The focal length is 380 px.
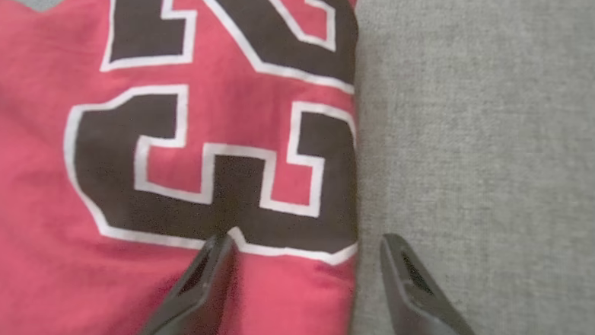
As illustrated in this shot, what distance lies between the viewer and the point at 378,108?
155 mm

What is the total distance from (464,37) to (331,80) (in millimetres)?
83

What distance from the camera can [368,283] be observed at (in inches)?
4.60

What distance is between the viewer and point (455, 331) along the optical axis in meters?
0.071

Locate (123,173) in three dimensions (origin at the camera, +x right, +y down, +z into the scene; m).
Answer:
(-0.052, 0.002, 0.113)

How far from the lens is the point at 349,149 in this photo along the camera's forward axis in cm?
13.0

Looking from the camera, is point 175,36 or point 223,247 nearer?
point 223,247

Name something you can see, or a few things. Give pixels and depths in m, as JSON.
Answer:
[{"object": "garment", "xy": [4, 214], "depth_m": 0.115}]

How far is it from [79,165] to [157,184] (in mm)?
23

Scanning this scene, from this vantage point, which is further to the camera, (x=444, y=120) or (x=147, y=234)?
(x=444, y=120)

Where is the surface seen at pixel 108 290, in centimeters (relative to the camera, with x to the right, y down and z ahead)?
(-5.4, 3.5, 10.4)

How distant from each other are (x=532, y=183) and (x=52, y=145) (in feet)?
0.522

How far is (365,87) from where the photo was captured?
0.537 ft

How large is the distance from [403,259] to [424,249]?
2.7 centimetres

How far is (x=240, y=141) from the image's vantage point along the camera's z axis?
121 mm

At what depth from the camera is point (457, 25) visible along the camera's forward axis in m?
0.176

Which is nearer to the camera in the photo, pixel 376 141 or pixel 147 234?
pixel 147 234

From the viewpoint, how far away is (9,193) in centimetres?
11.7
